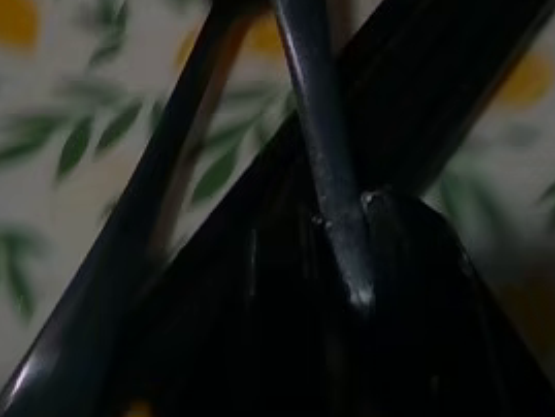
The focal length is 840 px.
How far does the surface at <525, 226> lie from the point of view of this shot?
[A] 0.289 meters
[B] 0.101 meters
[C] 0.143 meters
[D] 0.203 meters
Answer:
[C]
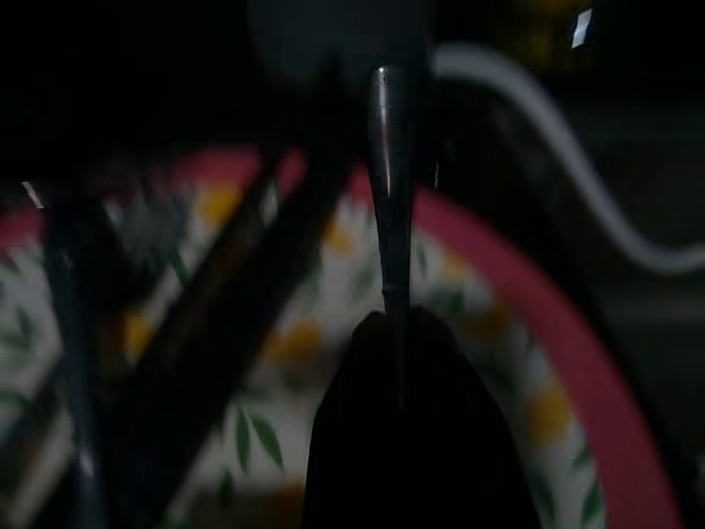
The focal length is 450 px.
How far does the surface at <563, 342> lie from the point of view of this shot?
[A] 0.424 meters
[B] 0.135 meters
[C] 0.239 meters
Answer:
[B]
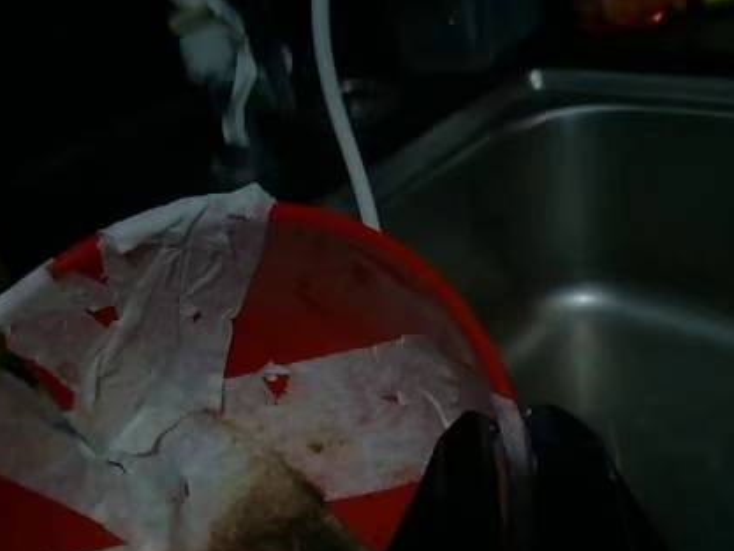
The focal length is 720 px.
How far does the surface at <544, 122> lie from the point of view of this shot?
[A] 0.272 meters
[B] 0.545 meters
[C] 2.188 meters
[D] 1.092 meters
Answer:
[B]
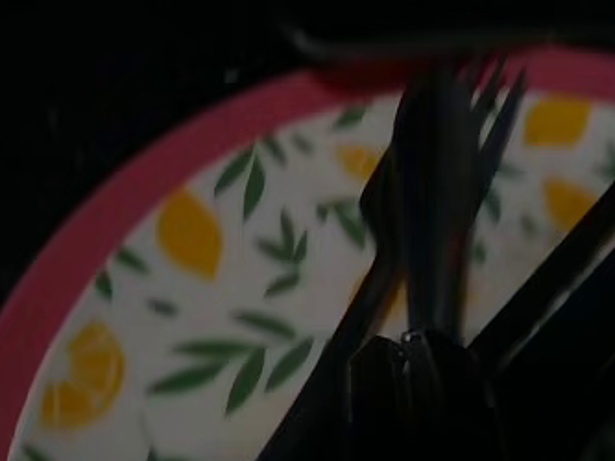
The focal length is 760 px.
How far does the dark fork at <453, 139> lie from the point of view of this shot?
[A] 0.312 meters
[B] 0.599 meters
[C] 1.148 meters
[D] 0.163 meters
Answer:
[D]
